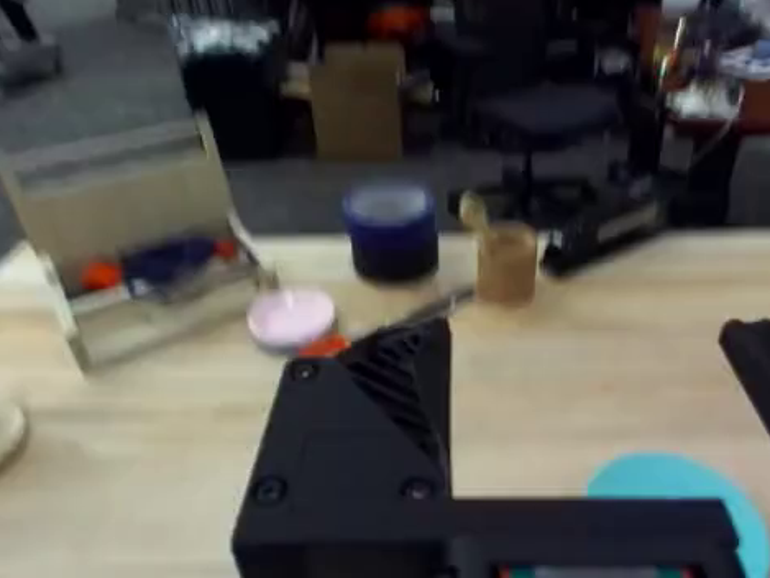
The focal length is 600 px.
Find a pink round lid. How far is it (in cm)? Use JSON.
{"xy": [294, 312], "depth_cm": 57.3}
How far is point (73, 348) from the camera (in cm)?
50.4
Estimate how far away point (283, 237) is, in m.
2.588
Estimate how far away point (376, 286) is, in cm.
62.6
